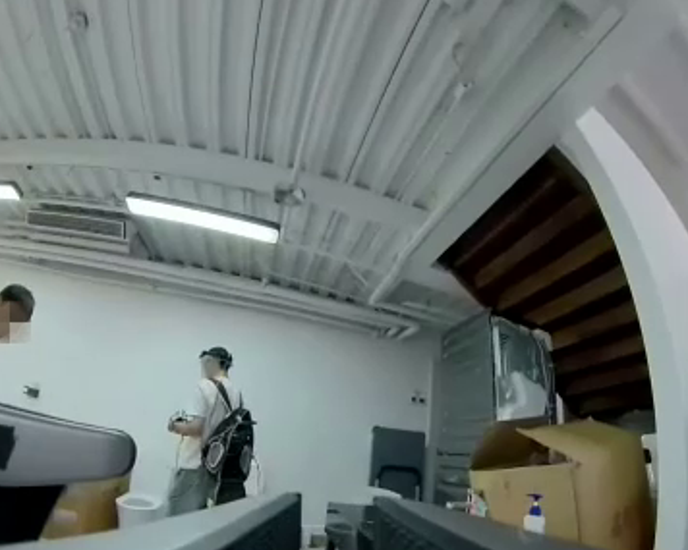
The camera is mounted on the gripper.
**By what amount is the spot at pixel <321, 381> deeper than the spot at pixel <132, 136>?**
1.12m.

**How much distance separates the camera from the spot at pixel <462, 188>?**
1.78m.

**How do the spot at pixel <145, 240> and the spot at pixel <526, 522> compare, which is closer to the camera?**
The spot at pixel <526, 522>.

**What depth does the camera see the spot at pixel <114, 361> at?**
2.44m.

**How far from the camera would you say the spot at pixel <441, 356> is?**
1.90m.

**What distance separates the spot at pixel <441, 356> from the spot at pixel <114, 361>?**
3.11m.

